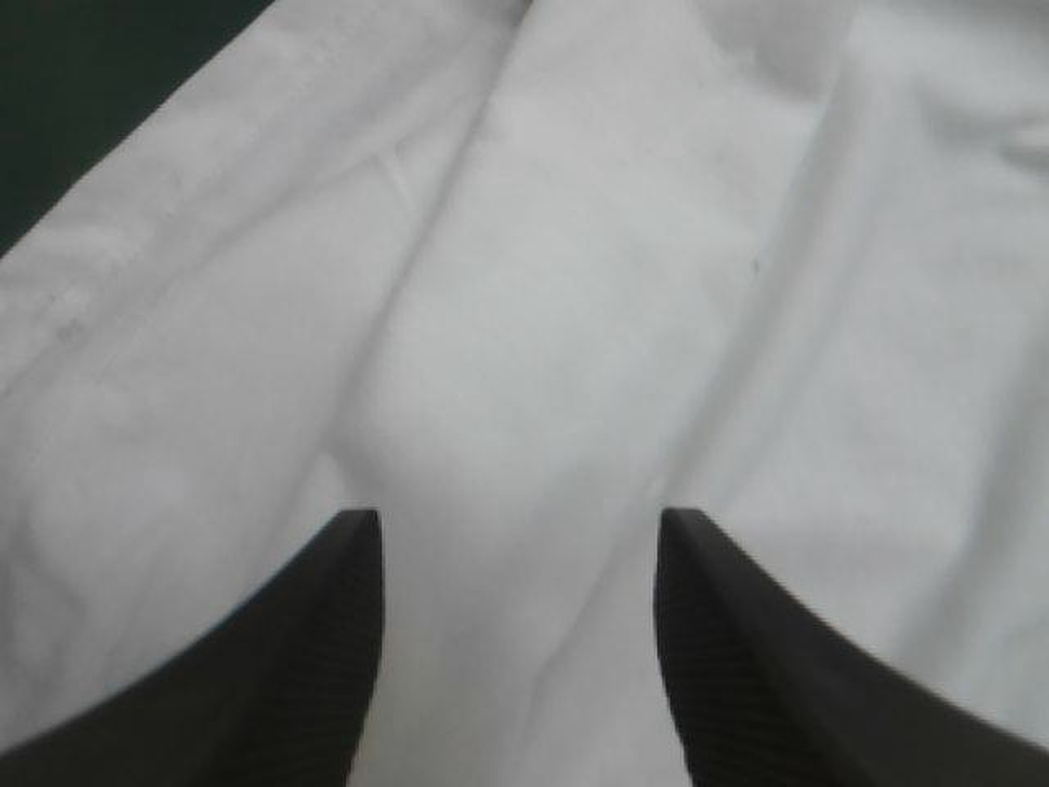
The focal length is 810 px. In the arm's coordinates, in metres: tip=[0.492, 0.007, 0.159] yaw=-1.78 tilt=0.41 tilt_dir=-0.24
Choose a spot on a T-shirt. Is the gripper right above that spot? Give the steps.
T-shirt: at (541, 328)
Going straight down, the gripper lands at: (522, 520)
Gap right in the image: about 0.005 m
Gap up in the image: about 0.039 m
Image right, in the arm's axes = (cos(yaw), sin(yaw)) = (cos(-1.78), sin(-1.78)) = (-0.208, -0.978)
Image up, in the arm's axes = (-sin(yaw), cos(yaw)) = (0.978, -0.208)
Move = gap right * image right + gap up * image up = 0.005 * (-0.208, -0.978) + 0.039 * (0.978, -0.208) = (0.037, -0.013) m
New position = tip + move = (0.492, 0.007) + (0.037, -0.013) = (0.529, -0.006) m
Length of the move = sqrt(0.037^2 + (-0.013)^2) = 0.039 m
Lined up (within 0.02 m)? 0.039 >= 0.02, so no
